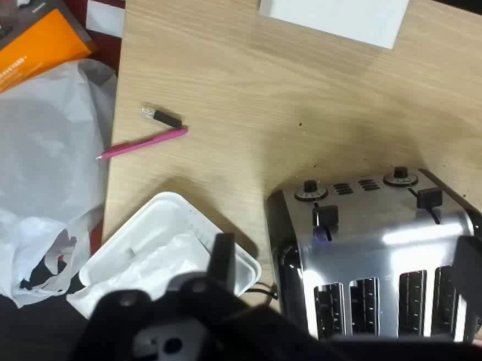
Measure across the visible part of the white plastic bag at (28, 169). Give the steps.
True size: about 34.0 cm
Edges: (1, 293), (50, 70)
Size in the image = sqrt((50 - 1)^2 + (293 - 70)^2) = 228 px
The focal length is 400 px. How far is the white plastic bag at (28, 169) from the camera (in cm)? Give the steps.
Depth = focal length * true size / size in the image = 400 * 34.0 / 228 = 59.6 cm
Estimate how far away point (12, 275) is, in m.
0.546
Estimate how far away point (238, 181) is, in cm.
65.8
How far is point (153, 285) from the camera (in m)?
0.610
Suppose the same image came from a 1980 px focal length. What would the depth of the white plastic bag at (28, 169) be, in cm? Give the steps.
Depth = focal length * true size / size in the image = 1980 * 34.0 / 228 = 295.3 cm
